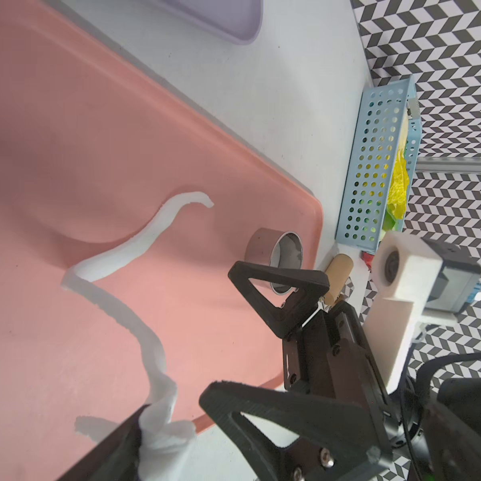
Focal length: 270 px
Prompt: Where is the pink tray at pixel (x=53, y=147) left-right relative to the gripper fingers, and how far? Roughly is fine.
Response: That's 128 mm left.

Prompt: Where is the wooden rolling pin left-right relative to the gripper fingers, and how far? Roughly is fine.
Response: That's 132 mm right.

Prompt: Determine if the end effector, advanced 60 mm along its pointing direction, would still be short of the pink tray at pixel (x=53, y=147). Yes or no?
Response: yes

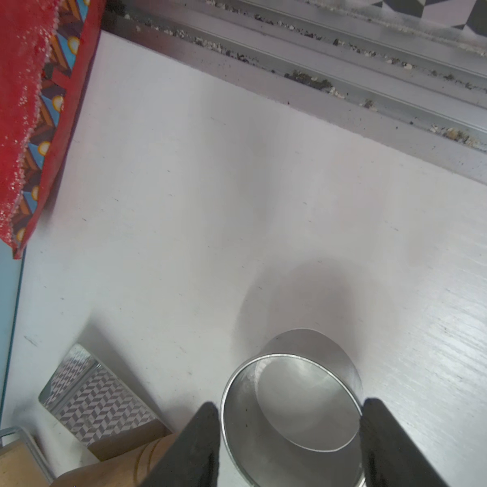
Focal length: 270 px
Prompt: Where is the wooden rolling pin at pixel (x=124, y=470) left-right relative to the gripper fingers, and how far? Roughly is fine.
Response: That's 85 mm left.

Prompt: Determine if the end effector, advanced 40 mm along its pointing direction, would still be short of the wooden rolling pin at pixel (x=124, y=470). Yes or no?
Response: no

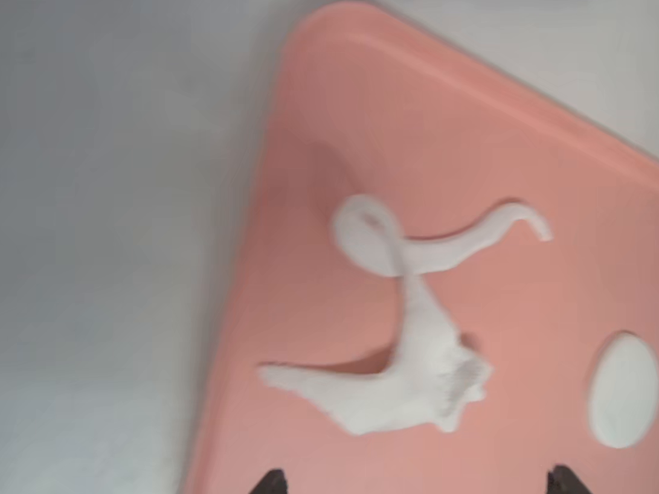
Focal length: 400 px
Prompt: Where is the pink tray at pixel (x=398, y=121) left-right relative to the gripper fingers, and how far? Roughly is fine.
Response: That's 6 mm right.

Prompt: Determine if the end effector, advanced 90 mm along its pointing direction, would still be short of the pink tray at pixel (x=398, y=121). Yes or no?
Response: yes

